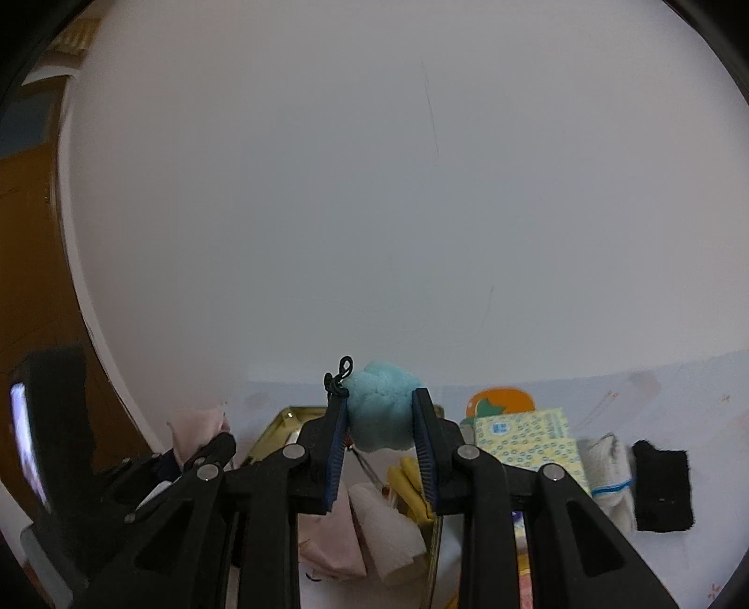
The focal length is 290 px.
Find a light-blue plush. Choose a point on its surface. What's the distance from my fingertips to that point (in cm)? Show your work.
Where the fingertips would meet: at (373, 407), depth ≈ 12.9 cm
Light-blue plush: at (380, 389), depth ≈ 11.5 cm
Ahead = object depth - fingertip depth = 11.5 - 12.9 = -1.4 cm
Right of the fingertips ≈ 0.3 cm
Down from the fingertips ≈ -1.2 cm
Total distance = sqrt(ahead^2 + right^2 + down^2) = sqrt((-1.4)^2 + 0.3^2 + (-1.2)^2) = 1.9 cm
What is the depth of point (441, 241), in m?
0.272
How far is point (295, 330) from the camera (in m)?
0.385
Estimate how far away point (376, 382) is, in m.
0.117
